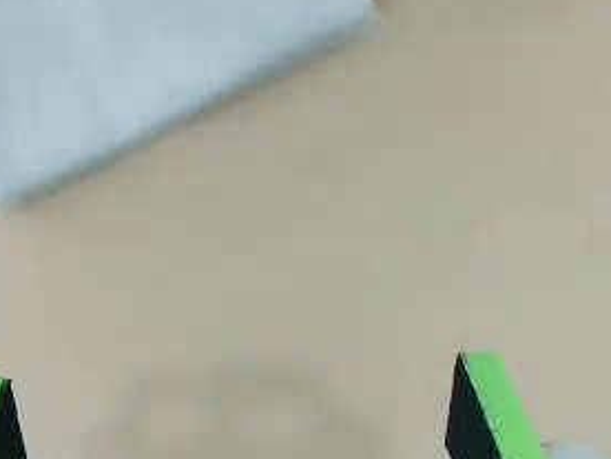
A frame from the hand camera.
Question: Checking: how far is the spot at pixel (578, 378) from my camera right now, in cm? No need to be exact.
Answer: 43 cm

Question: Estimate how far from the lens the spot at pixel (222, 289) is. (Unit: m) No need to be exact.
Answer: 0.45 m

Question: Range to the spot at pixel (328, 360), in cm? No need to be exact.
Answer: 44 cm

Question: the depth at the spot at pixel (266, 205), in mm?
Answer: 451 mm

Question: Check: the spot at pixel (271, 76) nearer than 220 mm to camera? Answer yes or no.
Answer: No

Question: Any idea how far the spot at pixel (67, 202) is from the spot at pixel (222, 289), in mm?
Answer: 107 mm

